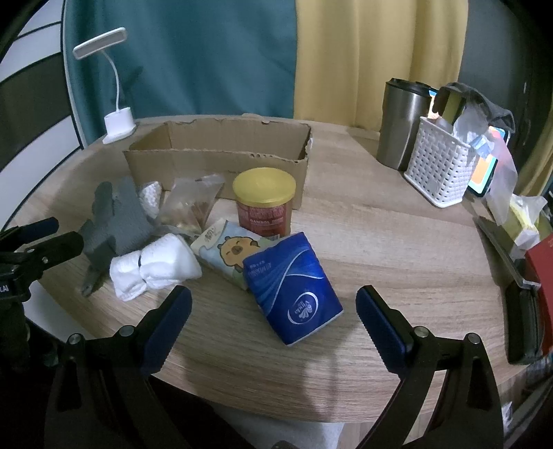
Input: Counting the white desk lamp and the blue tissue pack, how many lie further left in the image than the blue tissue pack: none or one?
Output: One.
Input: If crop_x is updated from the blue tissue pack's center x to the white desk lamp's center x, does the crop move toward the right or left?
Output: Left.
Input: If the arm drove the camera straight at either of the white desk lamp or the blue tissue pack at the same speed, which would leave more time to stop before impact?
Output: The white desk lamp.
